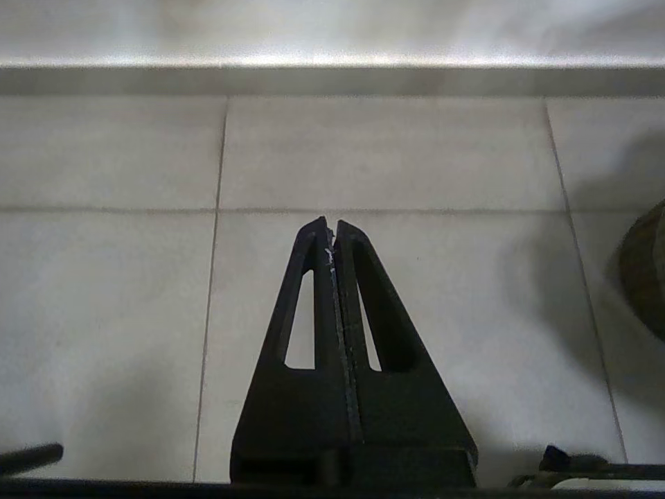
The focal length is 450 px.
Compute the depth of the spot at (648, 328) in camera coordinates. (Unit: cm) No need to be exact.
70
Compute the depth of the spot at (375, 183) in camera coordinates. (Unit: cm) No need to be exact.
77
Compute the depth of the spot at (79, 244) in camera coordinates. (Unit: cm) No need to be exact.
70
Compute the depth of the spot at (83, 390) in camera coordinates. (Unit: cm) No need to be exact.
62
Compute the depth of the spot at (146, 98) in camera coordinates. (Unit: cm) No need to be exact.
80
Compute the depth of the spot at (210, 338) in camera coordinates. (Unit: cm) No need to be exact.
66
